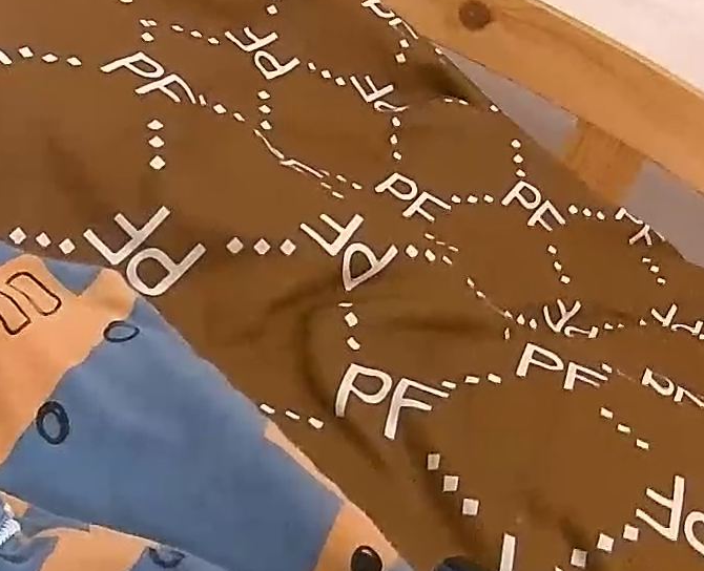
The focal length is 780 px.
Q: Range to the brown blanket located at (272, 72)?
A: 37.6 cm
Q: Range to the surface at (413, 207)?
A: 38.1 cm
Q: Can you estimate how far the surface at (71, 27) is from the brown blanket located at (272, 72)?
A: 11.6 cm
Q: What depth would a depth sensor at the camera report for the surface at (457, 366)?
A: 26.4 cm
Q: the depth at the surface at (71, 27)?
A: 28.3 cm
